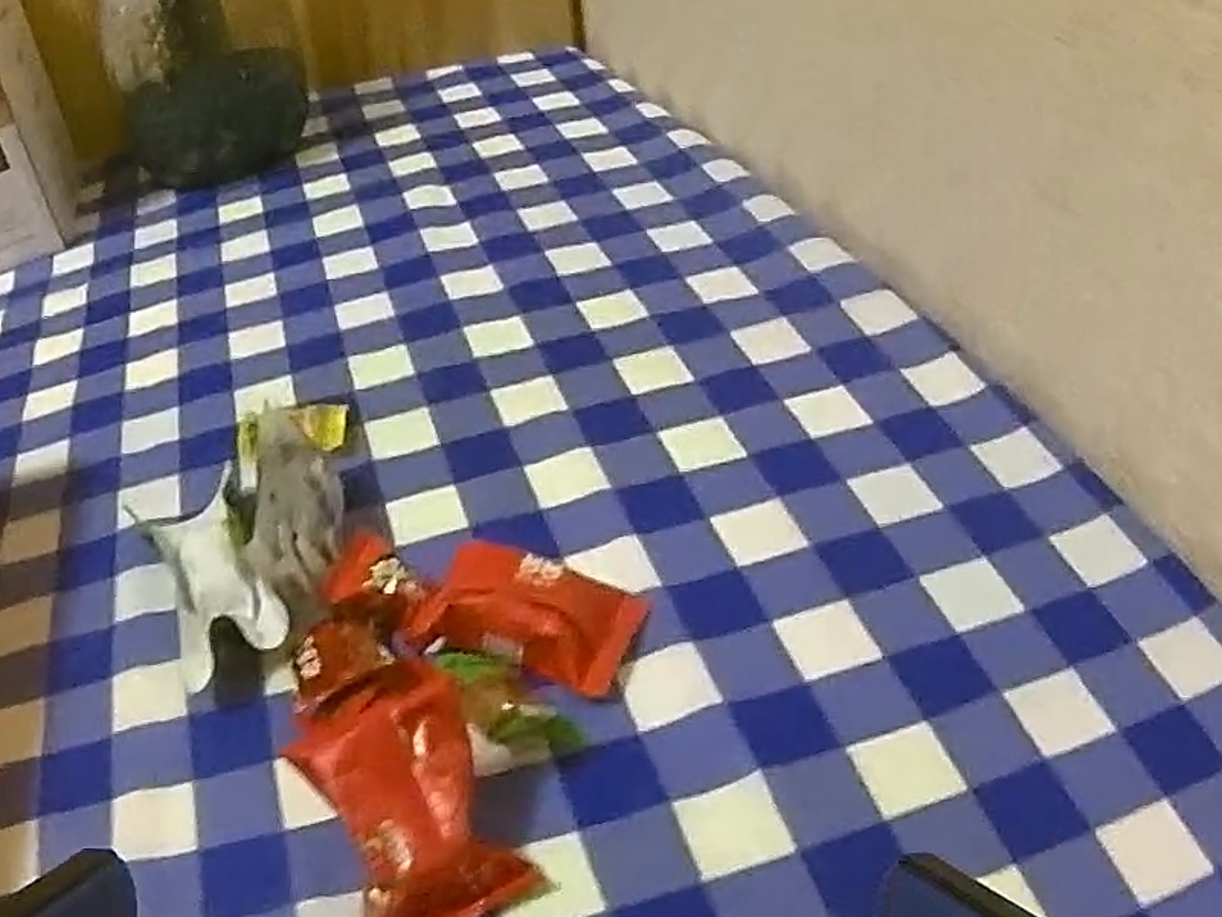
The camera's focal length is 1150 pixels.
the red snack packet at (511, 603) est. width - 34 millimeters.
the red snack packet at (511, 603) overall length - 63 millimeters.
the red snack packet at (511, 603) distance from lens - 357 millimeters.
